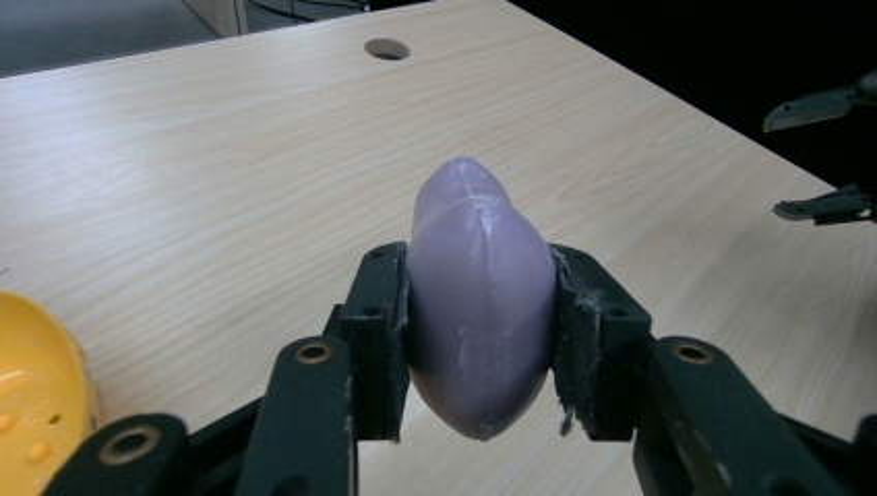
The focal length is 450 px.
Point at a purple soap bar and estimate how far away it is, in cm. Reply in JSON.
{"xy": [478, 257], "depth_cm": 8.0}
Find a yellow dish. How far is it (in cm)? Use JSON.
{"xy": [50, 410], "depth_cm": 18.8}
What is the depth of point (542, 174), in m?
0.390
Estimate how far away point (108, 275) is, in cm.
25.9
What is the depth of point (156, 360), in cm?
23.2
